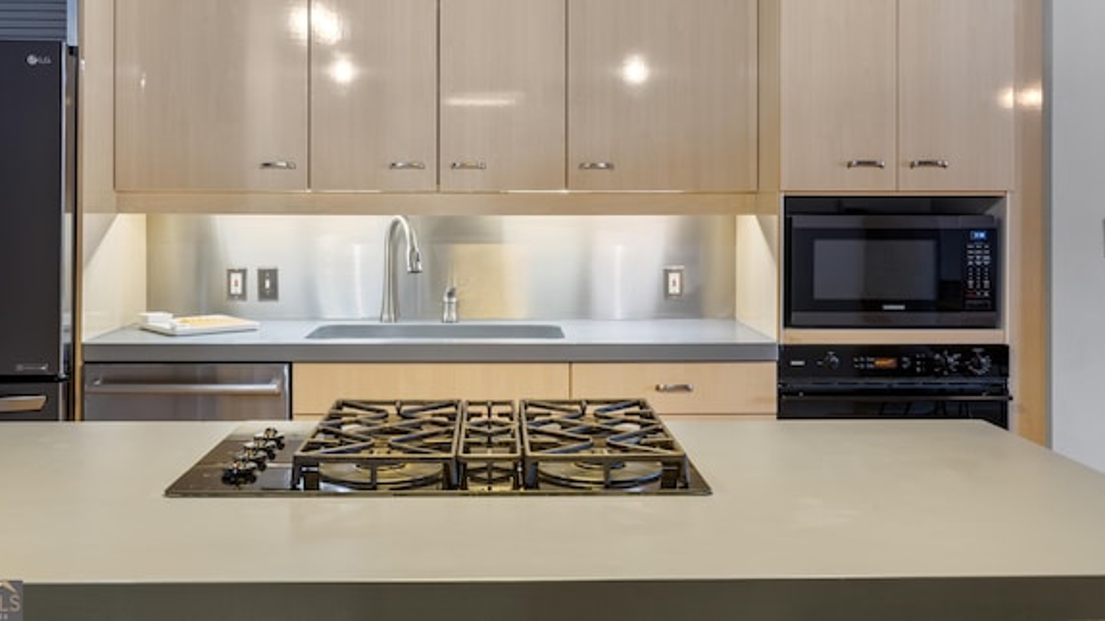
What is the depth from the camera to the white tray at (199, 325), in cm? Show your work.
Edges: (139, 322), (258, 328)
Actual size parallel to the image plane: about 37.6 cm
Size in pixels = sqrt((258 - 139)^2 + (328 - 322)^2) = 119 px
Focal length: about 1000 px
Depth = focal length * actual size / size in pixels = 1000 * 37.6 / 119 = 316.0 cm
